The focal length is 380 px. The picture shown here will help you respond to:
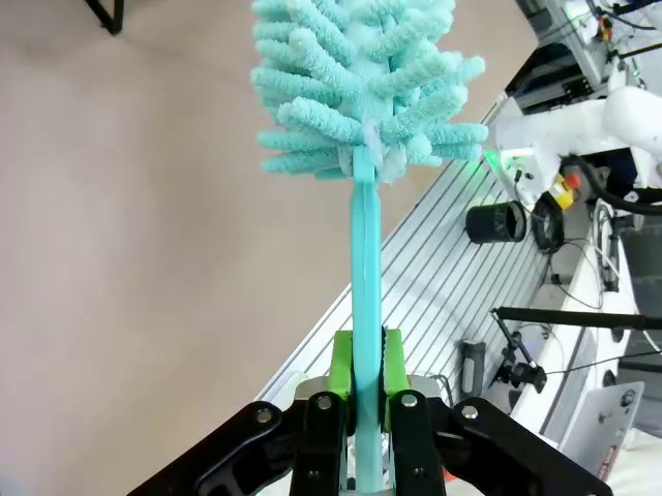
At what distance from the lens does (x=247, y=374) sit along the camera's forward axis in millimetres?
362

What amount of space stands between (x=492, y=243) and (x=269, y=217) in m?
0.589

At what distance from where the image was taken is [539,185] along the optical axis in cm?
79.1

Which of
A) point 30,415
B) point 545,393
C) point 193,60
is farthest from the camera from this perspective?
point 545,393

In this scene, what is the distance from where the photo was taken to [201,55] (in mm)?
340

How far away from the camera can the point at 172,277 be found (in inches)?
12.94

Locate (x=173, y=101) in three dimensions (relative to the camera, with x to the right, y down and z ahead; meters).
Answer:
(-0.157, -0.150, 0.327)

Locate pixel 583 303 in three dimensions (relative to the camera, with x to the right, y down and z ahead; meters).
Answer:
(0.652, 0.128, 0.815)

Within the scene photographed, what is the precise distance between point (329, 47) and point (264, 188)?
0.283 meters

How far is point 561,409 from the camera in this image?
765 millimetres

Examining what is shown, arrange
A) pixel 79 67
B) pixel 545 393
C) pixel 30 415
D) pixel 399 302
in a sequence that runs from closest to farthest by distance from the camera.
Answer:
pixel 30 415 → pixel 79 67 → pixel 399 302 → pixel 545 393

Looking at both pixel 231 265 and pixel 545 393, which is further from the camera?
pixel 545 393

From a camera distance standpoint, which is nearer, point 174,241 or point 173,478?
point 173,478

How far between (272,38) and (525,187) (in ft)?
2.809

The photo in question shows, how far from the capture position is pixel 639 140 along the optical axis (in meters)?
0.482

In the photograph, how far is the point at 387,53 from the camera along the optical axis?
10.5cm

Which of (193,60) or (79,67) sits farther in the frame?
(193,60)

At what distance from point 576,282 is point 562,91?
4.172ft

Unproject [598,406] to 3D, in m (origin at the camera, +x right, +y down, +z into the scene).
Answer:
(0.734, 0.421, 0.788)

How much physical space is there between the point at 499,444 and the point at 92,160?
0.362 m

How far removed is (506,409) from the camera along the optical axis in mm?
691

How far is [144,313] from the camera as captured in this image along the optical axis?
314mm

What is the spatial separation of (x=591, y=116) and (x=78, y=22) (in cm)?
84.4
